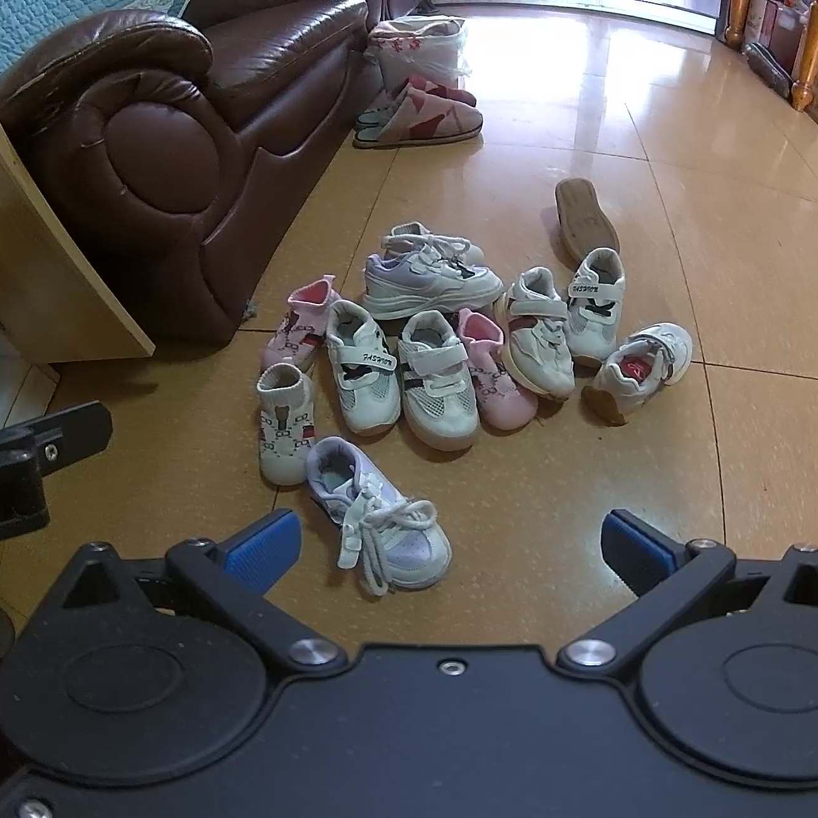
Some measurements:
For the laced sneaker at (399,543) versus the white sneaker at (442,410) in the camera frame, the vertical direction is down.
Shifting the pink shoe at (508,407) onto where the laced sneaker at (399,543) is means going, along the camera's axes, 10.6 cm left, 12.5 cm down and 8.1 cm back.
